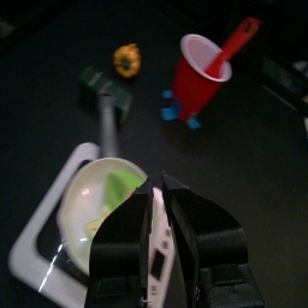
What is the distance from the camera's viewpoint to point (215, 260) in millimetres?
71

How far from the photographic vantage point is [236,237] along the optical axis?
0.237ft

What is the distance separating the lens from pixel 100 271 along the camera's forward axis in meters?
0.069

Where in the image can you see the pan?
[100, 202]

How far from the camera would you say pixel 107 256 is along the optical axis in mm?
70
